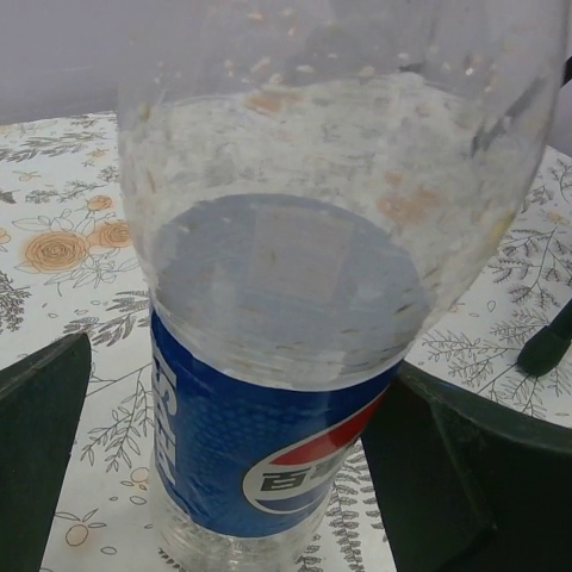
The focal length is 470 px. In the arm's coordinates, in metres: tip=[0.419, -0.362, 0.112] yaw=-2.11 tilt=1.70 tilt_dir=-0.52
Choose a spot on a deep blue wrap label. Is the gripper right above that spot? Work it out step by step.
Deep blue wrap label: pixel (249, 455)
Spot straight below the gripper: (197, 474)
Gap right in the image ≈ 0.004 m
Gap up in the image ≈ -0.050 m, ignoring height (the point only appears above the landing spot because of the viewpoint)
Image right, in the arm's axes = (cos(yaw), sin(yaw)) = (cos(-2.11), sin(-2.11)) = (-0.513, -0.858)
Image up, in the arm's axes = (-sin(yaw), cos(yaw)) = (0.858, -0.513)
Move = gap right × image right + gap up × image up = 0.004 × (-0.513, -0.858) + (-0.050) × (0.858, -0.513) = (-0.045, 0.022) m
New position = tip + move = (0.419, -0.362) + (-0.045, 0.022) = (0.374, -0.340) m
Distance to move = √((-0.045)² + 0.022²) = 0.050 m
Lined up (within 0.02 m)? 0.050 ≥ 0.02, so no
